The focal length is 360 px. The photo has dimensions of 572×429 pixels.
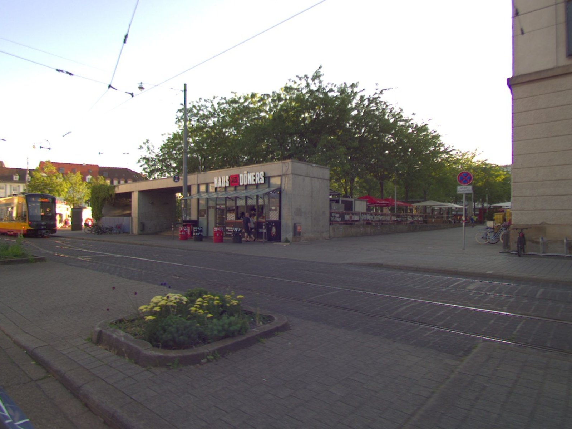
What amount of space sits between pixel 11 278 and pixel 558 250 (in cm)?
1760

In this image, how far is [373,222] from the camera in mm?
29017

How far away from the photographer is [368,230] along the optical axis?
27679 mm

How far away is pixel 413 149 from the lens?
137 feet

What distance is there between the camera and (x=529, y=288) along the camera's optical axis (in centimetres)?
739

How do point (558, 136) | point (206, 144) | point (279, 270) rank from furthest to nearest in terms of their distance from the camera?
point (206, 144), point (558, 136), point (279, 270)

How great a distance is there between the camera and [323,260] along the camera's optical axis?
12.3m

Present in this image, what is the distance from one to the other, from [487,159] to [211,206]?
194 ft

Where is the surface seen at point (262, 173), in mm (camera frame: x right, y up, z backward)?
(-1458, 2443, -21915)

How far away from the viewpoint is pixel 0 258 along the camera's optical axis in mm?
10943

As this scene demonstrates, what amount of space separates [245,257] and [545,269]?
29.9ft

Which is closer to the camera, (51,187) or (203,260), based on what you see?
(203,260)

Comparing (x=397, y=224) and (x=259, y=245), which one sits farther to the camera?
(x=397, y=224)

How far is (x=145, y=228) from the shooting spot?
108ft

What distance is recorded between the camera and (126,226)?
1338 inches

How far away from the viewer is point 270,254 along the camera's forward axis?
14.2 meters

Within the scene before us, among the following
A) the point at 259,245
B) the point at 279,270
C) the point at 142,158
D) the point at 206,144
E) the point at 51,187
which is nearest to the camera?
the point at 279,270

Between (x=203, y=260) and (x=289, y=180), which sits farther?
(x=289, y=180)

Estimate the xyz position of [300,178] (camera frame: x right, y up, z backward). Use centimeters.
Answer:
(85, 208, -2130)

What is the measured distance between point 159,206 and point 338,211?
18.3 m

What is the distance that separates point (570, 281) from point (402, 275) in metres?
3.37

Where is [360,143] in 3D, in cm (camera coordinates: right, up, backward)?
(671, 619, -3223)

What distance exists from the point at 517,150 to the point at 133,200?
99.1 ft
